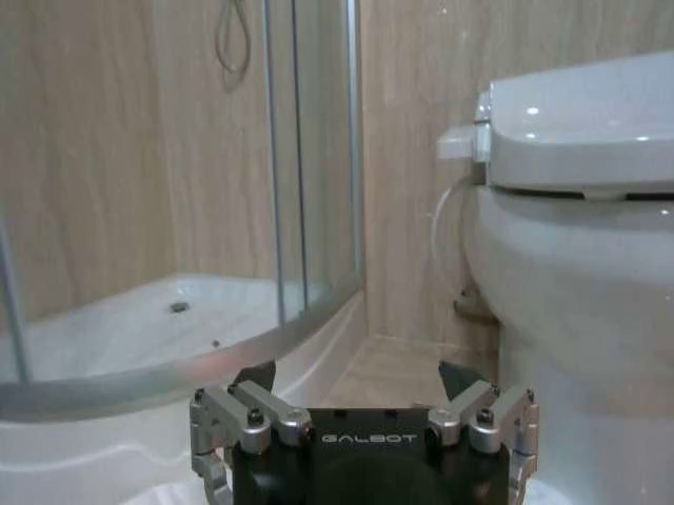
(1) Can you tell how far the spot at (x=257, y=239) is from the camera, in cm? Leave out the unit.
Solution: 132.4
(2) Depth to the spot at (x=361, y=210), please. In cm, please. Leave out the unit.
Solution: 118.6
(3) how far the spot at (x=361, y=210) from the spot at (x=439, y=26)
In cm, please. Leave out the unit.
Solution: 48.6
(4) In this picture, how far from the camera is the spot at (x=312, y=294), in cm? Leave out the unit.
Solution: 90.5
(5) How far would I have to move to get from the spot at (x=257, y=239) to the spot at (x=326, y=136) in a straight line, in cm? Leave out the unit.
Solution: 44.6
